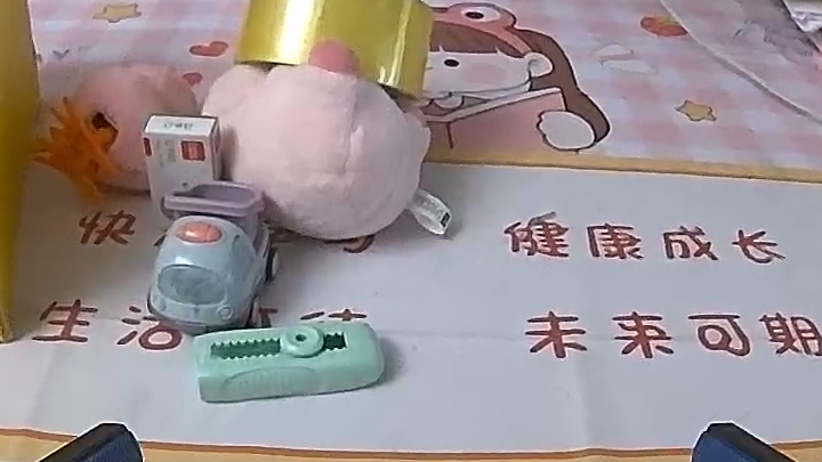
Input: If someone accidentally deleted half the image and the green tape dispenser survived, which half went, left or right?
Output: Right
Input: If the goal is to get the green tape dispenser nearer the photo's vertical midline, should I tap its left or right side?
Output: Left
